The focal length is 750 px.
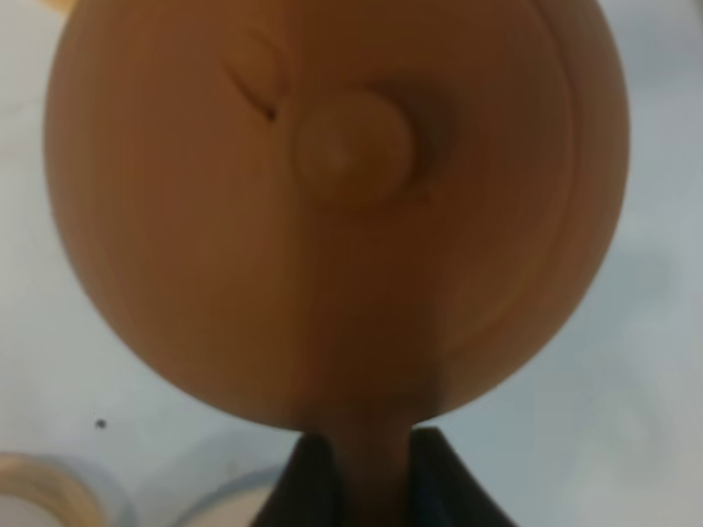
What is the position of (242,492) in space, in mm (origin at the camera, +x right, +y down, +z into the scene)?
(-35, 75, 245)

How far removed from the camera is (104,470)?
0.235 metres

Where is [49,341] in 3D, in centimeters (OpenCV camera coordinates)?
(-9.2, 2.4, 22.7)

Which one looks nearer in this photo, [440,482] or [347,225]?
[440,482]

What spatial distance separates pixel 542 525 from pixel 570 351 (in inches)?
2.83

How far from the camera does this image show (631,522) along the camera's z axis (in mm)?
330

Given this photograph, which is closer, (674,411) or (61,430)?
(61,430)

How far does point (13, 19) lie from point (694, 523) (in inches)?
13.37

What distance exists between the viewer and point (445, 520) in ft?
0.285

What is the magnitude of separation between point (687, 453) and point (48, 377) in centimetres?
27.2

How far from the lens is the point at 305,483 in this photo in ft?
0.318

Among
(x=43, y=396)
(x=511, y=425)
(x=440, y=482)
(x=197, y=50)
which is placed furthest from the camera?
(x=511, y=425)

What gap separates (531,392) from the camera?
303 mm

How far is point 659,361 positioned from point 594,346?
3.7cm

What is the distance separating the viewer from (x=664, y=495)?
1.107 feet

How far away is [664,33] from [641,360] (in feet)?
0.448

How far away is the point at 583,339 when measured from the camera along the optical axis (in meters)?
0.314

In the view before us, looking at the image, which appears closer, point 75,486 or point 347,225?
point 347,225

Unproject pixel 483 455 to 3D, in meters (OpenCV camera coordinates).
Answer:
(0.051, 0.074, 0.293)

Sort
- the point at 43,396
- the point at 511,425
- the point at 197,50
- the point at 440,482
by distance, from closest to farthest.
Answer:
the point at 440,482 → the point at 197,50 → the point at 43,396 → the point at 511,425

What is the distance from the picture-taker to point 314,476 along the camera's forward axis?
0.099 m

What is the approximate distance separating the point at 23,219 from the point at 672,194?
0.254 m

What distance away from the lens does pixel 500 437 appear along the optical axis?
0.296m
